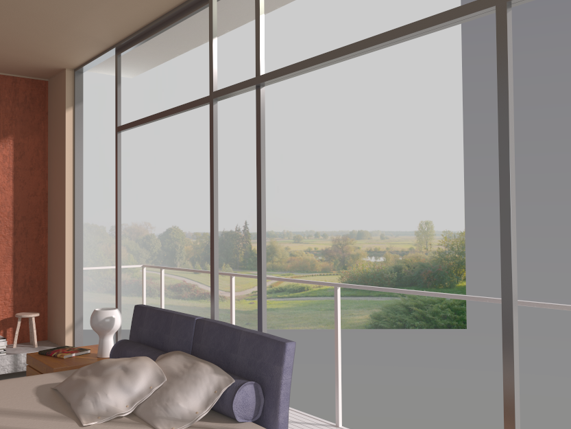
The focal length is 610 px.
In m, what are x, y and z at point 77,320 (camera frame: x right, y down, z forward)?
(-2.16, 1.10, 6.23)

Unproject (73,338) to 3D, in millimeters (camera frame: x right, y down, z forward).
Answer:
(-2191, 1284, 6232)

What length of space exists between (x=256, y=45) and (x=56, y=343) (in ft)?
13.7

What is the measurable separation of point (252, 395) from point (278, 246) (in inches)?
796

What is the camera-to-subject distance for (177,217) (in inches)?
912

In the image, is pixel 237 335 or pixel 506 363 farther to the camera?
pixel 237 335

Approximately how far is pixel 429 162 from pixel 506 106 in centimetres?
2119

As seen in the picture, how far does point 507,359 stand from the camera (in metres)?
2.45

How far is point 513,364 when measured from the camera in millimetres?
2428

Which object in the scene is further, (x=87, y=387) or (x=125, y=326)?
(x=125, y=326)

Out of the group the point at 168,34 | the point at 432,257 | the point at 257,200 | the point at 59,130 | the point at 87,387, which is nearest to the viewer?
the point at 87,387

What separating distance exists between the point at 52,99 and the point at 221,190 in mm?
16609

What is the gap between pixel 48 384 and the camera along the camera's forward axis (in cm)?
355

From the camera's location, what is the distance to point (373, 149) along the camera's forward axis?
23.1m

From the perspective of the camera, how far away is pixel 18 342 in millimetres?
6436

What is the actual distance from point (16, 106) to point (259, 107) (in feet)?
12.6

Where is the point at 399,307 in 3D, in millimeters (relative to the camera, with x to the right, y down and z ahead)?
(4293, 3472, 22987)

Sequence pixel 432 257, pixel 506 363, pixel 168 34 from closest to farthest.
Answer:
pixel 506 363
pixel 168 34
pixel 432 257

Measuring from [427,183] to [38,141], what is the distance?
60.2 feet

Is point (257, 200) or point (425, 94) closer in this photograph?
point (257, 200)

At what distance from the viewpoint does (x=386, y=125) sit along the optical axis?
2315 centimetres

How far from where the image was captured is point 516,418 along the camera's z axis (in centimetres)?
243

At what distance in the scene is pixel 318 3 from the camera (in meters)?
23.3
